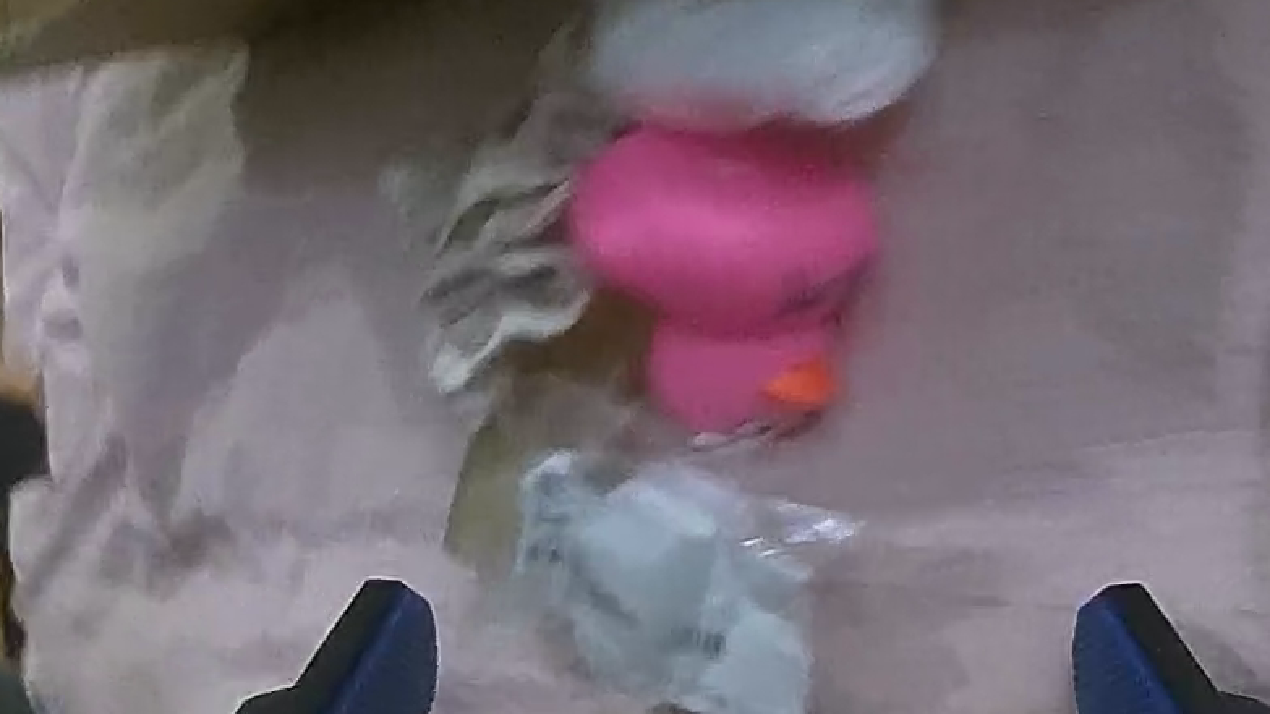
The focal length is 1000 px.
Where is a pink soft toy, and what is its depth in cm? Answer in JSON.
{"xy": [750, 242], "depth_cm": 13.1}
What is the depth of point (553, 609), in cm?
15.8
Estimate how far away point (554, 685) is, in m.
0.170
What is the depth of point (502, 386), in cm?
15.8
